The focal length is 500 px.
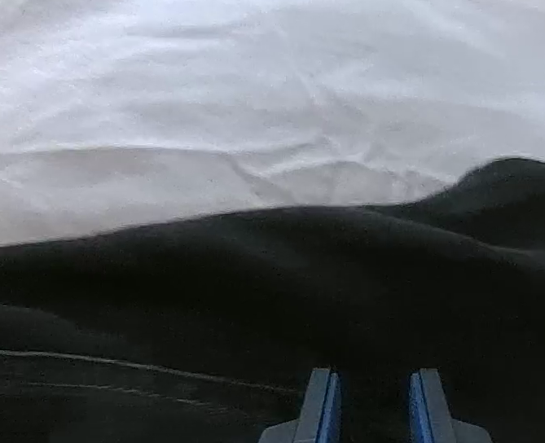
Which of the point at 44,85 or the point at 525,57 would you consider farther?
the point at 525,57

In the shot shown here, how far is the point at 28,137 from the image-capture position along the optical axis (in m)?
0.182

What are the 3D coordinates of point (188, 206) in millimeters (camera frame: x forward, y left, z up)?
(174, 29, 5)

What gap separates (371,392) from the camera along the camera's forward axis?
0.124 metres

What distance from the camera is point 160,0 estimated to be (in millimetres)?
250

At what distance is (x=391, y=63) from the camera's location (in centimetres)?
25.0

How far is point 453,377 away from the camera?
5.06 inches

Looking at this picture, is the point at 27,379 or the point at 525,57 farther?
the point at 525,57

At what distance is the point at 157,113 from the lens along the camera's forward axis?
19.8 cm

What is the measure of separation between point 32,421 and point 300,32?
0.215 m

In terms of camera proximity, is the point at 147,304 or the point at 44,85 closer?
the point at 147,304

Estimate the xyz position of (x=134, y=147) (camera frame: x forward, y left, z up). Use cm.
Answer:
(18.6, 5.3, 2.8)

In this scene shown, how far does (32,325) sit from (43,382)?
0.053ft

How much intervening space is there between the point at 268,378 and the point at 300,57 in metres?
0.165

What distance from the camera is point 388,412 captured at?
4.77 inches

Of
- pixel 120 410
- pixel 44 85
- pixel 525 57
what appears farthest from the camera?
pixel 525 57

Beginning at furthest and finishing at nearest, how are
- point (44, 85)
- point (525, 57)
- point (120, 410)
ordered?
point (525, 57) > point (44, 85) > point (120, 410)

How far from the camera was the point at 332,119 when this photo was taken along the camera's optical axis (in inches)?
8.46

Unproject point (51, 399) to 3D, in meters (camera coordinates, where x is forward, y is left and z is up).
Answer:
(0.115, 0.058, -0.043)

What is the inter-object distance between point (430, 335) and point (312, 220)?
4.7cm

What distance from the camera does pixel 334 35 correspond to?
0.255 meters

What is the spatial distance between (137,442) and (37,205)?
9.3 centimetres
